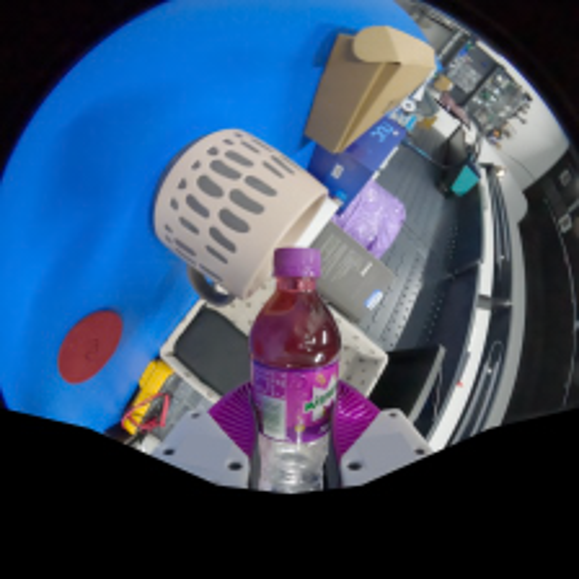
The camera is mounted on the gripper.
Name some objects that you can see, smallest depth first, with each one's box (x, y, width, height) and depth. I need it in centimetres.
1. beige plastic basket: [155, 129, 173, 171], 10.2 cm
2. yellow tool: [121, 359, 52, 75], 29.2 cm
3. black case: [176, 308, 75, 87], 34.2 cm
4. blue box: [308, 116, 98, 99], 34.4 cm
5. dark gray box: [313, 222, 82, 101], 45.5 cm
6. purple plastic bag: [333, 178, 73, 80], 48.9 cm

